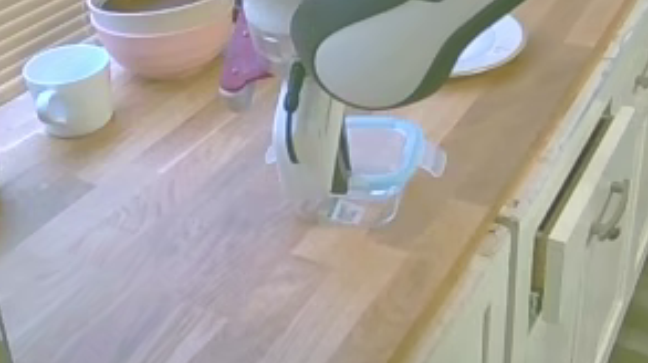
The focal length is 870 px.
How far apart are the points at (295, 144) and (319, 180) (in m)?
0.039
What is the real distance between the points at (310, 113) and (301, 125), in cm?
1.1
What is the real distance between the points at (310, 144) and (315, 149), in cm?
0.6
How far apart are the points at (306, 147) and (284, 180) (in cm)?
3.9
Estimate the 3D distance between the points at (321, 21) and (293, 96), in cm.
13.5
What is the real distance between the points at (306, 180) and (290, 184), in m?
0.014
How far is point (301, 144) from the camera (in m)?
0.633
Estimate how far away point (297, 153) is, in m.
0.637
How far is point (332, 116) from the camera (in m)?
0.698
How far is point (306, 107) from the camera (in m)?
0.641
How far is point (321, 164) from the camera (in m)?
0.654
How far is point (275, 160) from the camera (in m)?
0.645
